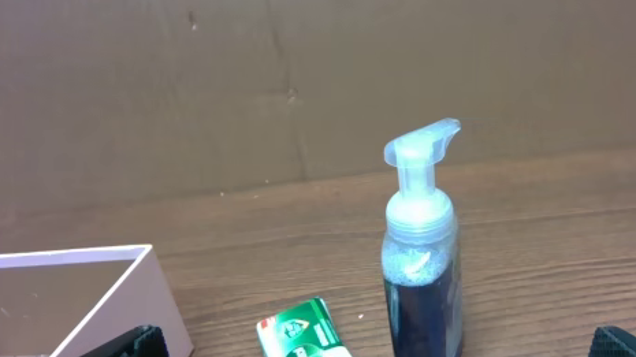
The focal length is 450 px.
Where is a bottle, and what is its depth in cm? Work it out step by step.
Position in the image: (421, 246)
Edges: (382, 255), (458, 254)
Size in the image = sqrt((458 - 382)^2 + (255 - 254)^2) = 76 px
Real size: about 4.9 cm
Distance from the camera = focal length * real size / size in the image = 450 * 4.9 / 76 = 29.0 cm
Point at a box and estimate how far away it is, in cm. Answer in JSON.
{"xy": [33, 307], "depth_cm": 35.2}
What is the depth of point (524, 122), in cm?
60.2
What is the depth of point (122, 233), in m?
0.57
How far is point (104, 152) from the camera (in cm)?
62.2
